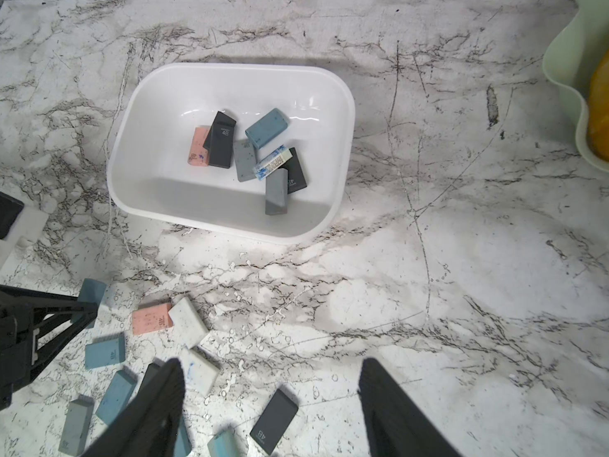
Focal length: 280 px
(1) How far do I shift left or right to line up with the storage box at pixel [230, 67]?
Solution: 4.7 centimeters to the left
(2) Still short of the storage box at pixel [230, 67] after the jaws advance 20 centimeters straight ahead?
Solution: yes
